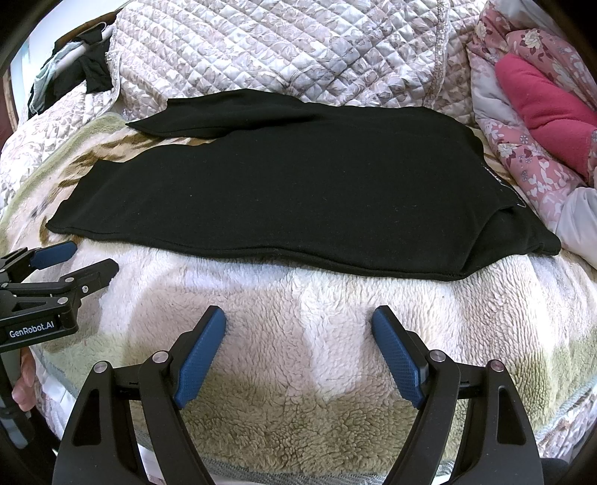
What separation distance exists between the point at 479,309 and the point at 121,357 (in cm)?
20.2

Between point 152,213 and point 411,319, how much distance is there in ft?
0.597

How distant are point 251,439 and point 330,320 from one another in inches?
2.66

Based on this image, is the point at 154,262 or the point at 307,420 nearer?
the point at 307,420

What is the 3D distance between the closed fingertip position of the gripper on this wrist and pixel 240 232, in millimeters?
58

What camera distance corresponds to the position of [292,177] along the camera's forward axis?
16.0cm

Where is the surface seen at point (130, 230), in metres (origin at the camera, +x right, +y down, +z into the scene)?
(-0.125, -0.015, 0.139)

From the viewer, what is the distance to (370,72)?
0.317m

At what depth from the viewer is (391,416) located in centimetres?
7.6

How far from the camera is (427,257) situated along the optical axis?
11.4cm

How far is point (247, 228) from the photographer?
0.434 ft

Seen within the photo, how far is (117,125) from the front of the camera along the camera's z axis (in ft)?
1.197

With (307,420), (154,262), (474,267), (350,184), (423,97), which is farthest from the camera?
(423,97)

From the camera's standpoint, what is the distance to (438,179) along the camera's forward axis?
0.487ft

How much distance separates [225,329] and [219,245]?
0.048 meters

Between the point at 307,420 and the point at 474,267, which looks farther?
the point at 474,267

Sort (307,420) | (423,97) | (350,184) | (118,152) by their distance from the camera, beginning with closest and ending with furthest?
(307,420), (350,184), (118,152), (423,97)

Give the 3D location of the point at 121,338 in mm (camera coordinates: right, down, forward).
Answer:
(-99, 50, 95)

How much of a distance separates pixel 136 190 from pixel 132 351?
145mm

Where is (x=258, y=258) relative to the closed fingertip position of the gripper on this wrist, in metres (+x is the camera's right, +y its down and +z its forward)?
(-0.023, -0.032, 0.000)

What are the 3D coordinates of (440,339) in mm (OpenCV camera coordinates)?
(71, 44, 92)

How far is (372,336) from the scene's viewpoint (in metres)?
0.100

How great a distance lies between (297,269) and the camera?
123 millimetres

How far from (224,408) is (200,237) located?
0.316 ft

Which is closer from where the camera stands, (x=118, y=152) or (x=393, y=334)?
(x=393, y=334)

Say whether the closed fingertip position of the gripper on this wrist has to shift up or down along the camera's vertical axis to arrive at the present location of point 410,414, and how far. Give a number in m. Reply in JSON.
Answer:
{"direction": "down", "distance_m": 0.037}

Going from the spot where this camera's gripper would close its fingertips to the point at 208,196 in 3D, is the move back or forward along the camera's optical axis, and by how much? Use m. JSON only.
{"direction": "forward", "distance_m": 0.025}
